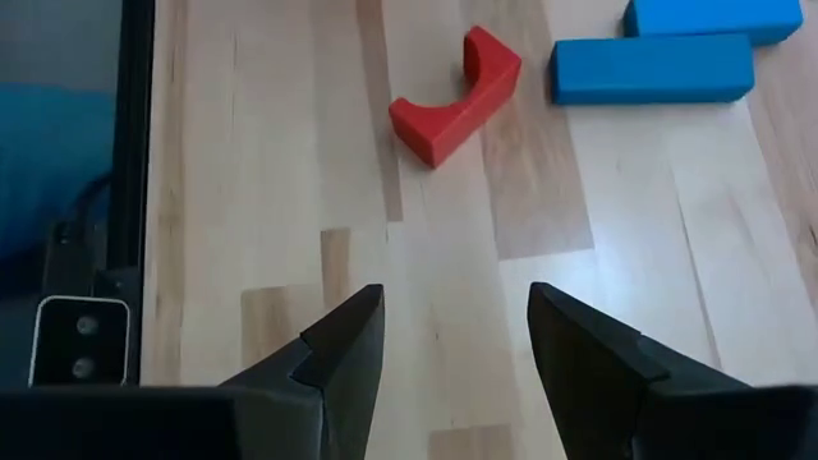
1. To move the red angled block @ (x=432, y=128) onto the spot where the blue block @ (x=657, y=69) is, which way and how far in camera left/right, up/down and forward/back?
0.109 m right, then 0.032 m up, then 0.011 m forward
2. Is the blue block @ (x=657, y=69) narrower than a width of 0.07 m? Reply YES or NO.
YES
